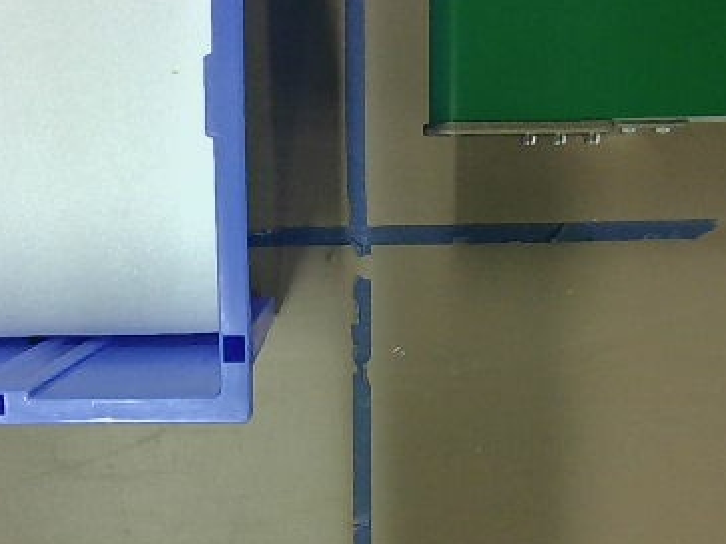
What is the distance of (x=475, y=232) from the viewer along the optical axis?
0.488m

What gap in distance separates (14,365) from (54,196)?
92 mm

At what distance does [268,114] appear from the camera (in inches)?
18.94

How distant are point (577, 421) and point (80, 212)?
0.920ft

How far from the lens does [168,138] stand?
1.474ft

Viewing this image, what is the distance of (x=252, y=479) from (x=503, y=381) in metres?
0.146

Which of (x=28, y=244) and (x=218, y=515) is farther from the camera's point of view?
(x=218, y=515)

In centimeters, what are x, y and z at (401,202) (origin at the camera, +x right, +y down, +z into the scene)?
(2.0, -3.6, 48.6)

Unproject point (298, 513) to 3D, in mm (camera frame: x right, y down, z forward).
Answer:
(-36, 133, 499)

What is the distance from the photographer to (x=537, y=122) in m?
0.414

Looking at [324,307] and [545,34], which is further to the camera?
[324,307]

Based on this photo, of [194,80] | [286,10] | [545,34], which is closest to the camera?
[545,34]

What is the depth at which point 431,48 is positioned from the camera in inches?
16.45

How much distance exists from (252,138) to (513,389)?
0.629ft

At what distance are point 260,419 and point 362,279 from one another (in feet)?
0.307

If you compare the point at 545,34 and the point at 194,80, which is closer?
the point at 545,34

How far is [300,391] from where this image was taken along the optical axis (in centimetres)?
49.3

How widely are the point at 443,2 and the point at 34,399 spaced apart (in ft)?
0.789

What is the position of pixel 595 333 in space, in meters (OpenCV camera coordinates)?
(0.123, 0.033, 0.494)

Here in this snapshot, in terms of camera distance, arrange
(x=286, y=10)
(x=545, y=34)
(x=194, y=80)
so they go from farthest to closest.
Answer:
(x=286, y=10), (x=194, y=80), (x=545, y=34)

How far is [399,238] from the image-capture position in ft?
1.600

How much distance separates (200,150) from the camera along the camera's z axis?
1.476 ft

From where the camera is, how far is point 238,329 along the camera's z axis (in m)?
0.354
